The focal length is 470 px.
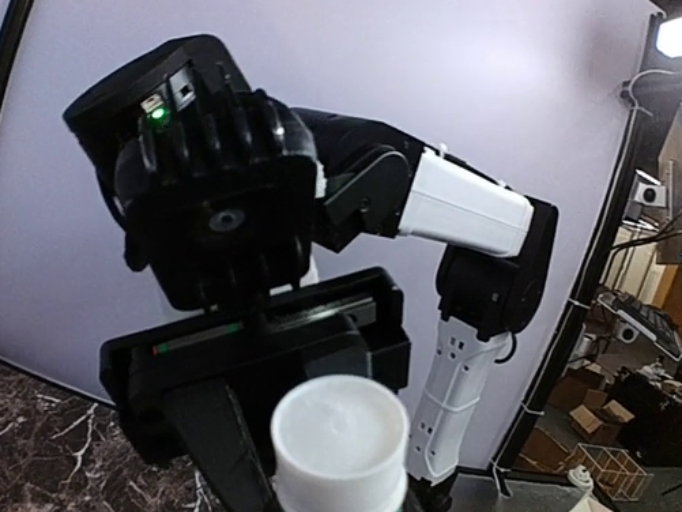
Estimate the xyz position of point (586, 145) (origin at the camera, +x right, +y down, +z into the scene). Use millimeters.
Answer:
(396, -179, 671)

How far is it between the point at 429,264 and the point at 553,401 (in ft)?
10.737

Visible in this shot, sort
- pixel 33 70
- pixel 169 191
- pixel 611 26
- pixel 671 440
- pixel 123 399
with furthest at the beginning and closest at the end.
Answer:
pixel 671 440
pixel 611 26
pixel 33 70
pixel 123 399
pixel 169 191

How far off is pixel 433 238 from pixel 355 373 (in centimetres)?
19.2

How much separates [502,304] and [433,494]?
0.243 m

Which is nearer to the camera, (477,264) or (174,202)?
(174,202)

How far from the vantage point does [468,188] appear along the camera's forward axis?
30.7 centimetres

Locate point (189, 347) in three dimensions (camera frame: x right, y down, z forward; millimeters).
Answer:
(-45, 27, 132)

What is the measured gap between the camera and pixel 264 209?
0.086 metres

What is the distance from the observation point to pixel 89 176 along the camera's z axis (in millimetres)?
632

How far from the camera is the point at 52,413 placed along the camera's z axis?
1.801ft

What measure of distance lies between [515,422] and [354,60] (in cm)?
65.6

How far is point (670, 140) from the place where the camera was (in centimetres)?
60.7

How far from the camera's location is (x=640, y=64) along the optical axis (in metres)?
0.648

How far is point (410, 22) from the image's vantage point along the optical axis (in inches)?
24.32

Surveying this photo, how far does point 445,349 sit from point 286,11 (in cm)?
50.1

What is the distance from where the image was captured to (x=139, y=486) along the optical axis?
49.5 centimetres

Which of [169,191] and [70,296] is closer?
[169,191]

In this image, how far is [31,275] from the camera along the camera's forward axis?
2.147 ft

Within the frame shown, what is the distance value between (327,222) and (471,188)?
0.139m

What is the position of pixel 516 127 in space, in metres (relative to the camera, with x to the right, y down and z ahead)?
(0.267, -0.195, 0.660)

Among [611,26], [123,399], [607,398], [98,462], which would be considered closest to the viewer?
[123,399]
